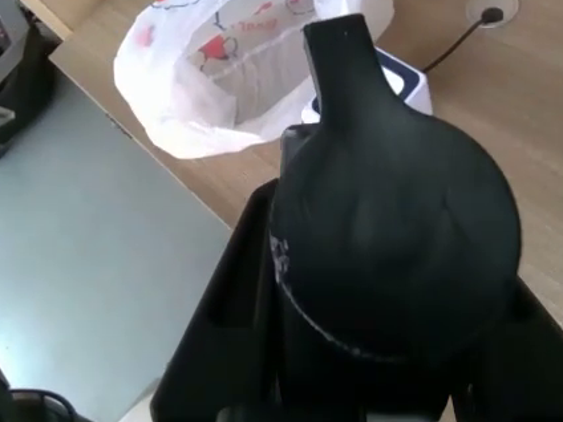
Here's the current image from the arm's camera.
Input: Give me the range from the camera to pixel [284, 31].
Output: 59 centimetres
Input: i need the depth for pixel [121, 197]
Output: 165 centimetres
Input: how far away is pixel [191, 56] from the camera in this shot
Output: 61 centimetres
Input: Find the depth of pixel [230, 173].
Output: 54 centimetres
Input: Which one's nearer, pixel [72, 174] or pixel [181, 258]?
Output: Pixel [181, 258]
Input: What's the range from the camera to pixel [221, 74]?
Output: 60 centimetres
